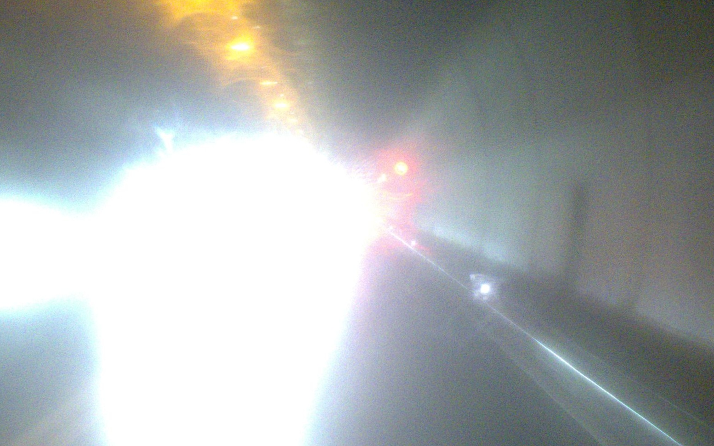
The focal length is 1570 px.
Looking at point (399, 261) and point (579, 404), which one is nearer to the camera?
point (579, 404)

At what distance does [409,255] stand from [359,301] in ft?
4.63

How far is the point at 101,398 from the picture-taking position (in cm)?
1183

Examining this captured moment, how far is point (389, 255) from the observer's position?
32.7 m

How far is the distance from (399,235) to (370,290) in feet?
4.21

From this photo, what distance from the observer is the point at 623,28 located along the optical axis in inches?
719

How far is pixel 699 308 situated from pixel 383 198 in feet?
59.8

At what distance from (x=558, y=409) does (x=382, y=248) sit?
21.0 m

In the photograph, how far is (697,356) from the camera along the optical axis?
13887 mm

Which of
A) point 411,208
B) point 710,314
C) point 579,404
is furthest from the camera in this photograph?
point 411,208

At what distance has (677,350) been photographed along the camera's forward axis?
47.4ft

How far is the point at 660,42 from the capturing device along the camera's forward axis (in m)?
16.8

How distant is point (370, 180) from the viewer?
3268 centimetres

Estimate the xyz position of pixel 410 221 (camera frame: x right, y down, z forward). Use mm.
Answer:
(1096, -39, 32604)

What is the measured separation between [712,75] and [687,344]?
2.52 m

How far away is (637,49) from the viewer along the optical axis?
1804cm

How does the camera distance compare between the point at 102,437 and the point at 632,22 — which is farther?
the point at 632,22

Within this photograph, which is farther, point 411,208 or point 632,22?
point 411,208

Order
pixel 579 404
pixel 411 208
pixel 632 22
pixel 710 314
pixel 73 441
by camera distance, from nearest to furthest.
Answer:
1. pixel 73 441
2. pixel 579 404
3. pixel 710 314
4. pixel 632 22
5. pixel 411 208

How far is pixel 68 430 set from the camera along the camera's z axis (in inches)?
411

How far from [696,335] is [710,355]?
0.24 m

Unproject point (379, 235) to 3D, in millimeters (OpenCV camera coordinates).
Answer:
(472, 262, 32812)

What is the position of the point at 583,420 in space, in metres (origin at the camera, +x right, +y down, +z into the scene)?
(1.57, 1.36, 10.91)
